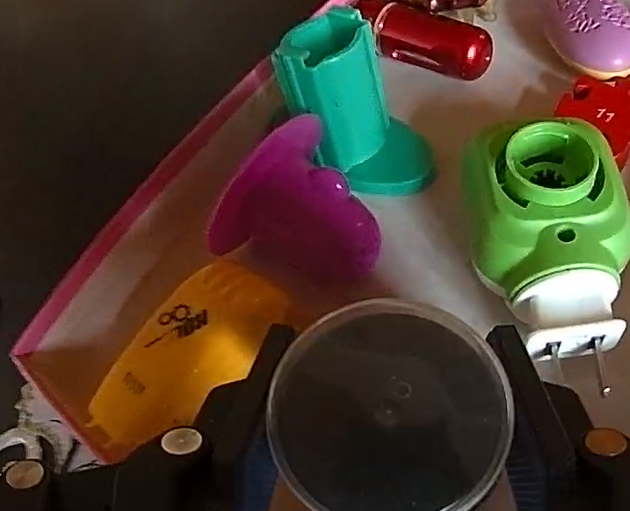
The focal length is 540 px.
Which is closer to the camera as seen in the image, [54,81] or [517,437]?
[517,437]

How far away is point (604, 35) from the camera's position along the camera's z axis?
0.611ft

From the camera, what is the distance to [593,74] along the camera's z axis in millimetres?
192

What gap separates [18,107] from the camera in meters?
0.33

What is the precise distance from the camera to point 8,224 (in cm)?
25.6

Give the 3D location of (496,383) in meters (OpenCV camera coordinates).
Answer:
(0.029, 0.022, 0.085)

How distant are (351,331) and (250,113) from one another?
0.499 ft

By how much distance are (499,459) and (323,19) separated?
155 mm

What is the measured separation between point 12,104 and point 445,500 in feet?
1.23

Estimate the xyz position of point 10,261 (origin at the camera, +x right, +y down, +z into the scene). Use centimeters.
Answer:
(-15.2, 0.7, 23.9)

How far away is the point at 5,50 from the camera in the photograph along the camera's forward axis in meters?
0.40

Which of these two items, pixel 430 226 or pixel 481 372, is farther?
pixel 430 226

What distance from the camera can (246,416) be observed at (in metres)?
0.09

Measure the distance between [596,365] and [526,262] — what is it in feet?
0.14

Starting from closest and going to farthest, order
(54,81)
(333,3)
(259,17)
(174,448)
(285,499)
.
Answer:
(174,448), (285,499), (333,3), (259,17), (54,81)

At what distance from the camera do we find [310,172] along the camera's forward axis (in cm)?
16.6

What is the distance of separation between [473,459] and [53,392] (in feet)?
0.45

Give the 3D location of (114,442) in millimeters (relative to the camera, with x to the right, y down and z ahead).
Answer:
(-58, 54, 142)

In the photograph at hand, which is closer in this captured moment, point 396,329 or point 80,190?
point 396,329

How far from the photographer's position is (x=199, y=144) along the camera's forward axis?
8.16 inches

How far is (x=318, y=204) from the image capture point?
0.16 meters

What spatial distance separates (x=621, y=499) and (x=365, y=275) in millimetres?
128

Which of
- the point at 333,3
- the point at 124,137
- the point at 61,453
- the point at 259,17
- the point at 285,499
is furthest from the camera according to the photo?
the point at 259,17
